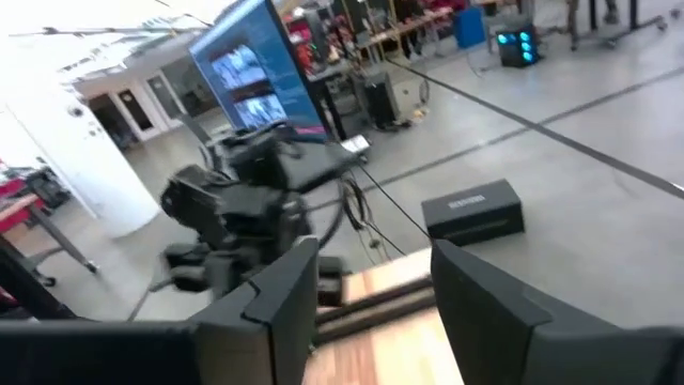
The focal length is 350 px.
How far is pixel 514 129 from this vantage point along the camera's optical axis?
3063 mm

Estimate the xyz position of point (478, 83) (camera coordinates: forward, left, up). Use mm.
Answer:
(4471, -1763, 1422)

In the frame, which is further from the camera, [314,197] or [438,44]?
[438,44]

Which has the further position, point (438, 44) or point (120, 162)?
point (438, 44)

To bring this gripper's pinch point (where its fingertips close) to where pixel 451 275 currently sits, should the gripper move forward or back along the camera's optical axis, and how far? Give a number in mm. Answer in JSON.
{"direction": "back", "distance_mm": 21}

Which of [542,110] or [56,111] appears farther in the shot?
[56,111]

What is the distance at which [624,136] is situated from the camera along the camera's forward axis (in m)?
2.403

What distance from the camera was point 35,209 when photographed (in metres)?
3.382

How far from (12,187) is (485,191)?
5289 millimetres

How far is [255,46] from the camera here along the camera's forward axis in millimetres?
948

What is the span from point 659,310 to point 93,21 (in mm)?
5676

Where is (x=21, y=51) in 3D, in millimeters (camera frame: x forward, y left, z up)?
(3553, 3316, 1464)

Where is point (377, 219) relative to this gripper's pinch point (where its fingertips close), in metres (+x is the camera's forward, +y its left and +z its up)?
(2.528, -0.258, -0.181)

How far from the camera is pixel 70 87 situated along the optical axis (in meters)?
3.836

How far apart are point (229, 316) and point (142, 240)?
175.86 inches

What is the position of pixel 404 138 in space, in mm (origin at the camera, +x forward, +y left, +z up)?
(3823, -685, 607)

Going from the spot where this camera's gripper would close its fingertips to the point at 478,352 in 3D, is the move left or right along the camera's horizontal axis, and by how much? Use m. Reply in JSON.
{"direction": "right", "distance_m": 0.019}

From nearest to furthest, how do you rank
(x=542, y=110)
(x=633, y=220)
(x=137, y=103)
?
(x=633, y=220)
(x=542, y=110)
(x=137, y=103)

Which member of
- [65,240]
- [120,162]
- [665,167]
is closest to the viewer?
[665,167]

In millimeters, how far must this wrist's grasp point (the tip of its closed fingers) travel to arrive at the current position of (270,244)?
255

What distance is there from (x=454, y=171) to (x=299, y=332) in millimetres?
2912

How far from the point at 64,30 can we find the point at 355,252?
4278 mm

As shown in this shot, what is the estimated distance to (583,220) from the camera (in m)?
1.889

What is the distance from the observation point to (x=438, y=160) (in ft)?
10.162

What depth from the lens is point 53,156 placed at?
3708 mm

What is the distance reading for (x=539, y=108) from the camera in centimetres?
324.6

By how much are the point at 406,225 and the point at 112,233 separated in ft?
12.298
